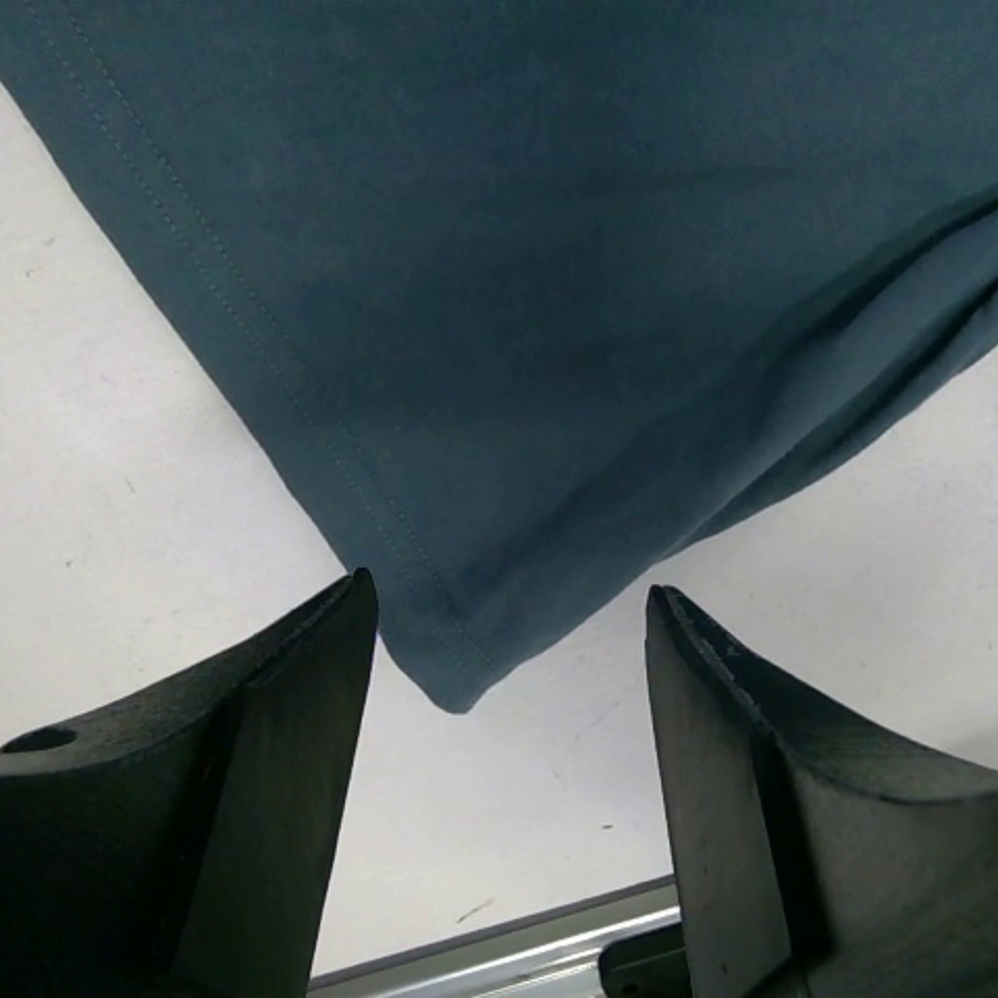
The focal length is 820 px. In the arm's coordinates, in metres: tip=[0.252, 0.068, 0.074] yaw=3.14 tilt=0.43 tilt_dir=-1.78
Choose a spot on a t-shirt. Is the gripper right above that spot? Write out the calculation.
T-shirt: pixel (552, 281)
Where the gripper would land: (497, 459)
Gap right in the image ≈ 0.014 m
Gap up in the image ≈ 0.045 m
Image right, in the arm's axes = (cos(yaw), sin(yaw)) = (cos(3.14), sin(3.14)) = (-1.000, 0.002)
Image up, in the arm's axes = (-sin(yaw), cos(yaw)) = (-0.002, -1.000)
Move = gap right * image right + gap up * image up = 0.014 * (-1.000, 0.002) + 0.045 * (-0.002, -1.000) = (-0.014, -0.045) m
Target = tip + move = (0.252, 0.068) + (-0.014, -0.045) = (0.238, 0.023) m
Distance to move = sqrt((-0.014)^2 + (-0.045)^2) = 0.047 m
Lined up (within 0.02 m)? 0.047 >= 0.02, so no
